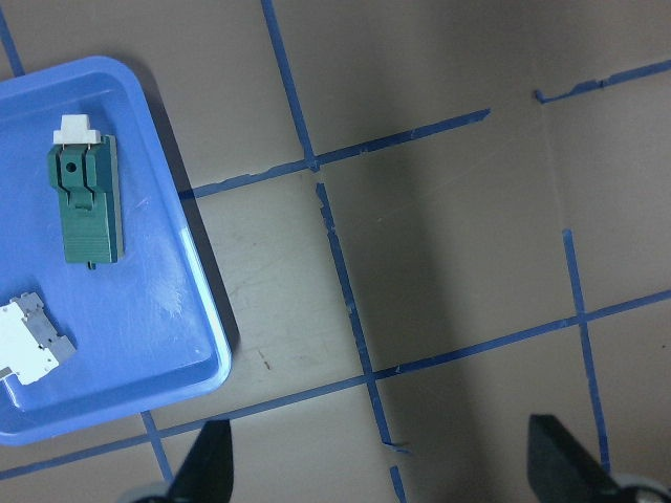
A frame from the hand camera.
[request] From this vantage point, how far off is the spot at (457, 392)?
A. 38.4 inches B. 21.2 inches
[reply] B.
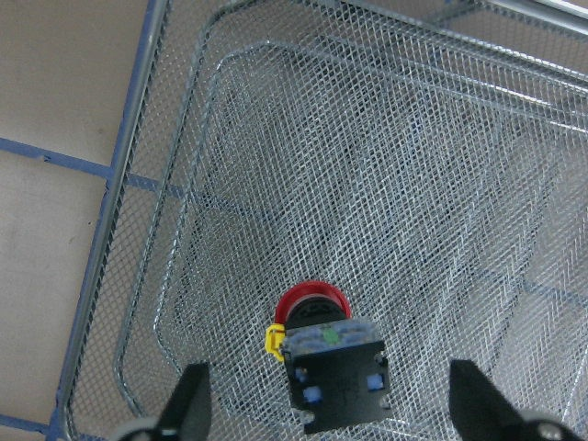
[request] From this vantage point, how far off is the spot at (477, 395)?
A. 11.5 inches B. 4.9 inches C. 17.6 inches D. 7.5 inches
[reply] B.
